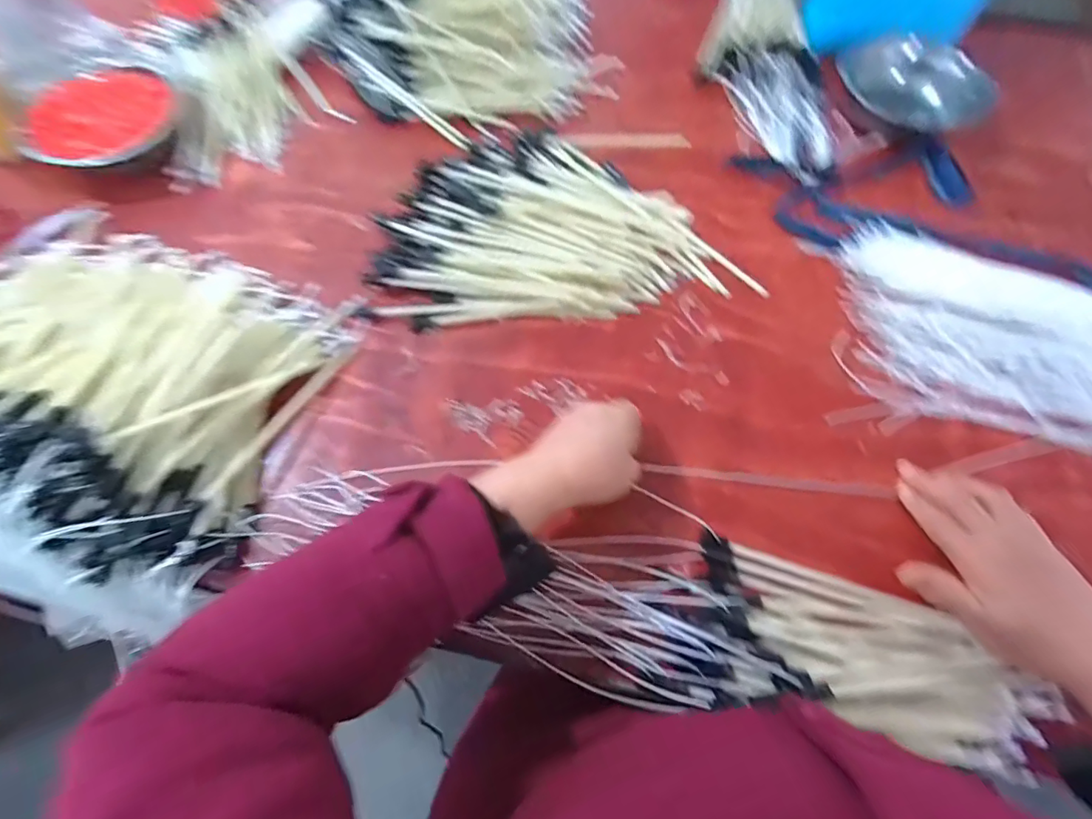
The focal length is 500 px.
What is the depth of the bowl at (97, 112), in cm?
55.1
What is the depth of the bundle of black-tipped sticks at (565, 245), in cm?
51.3
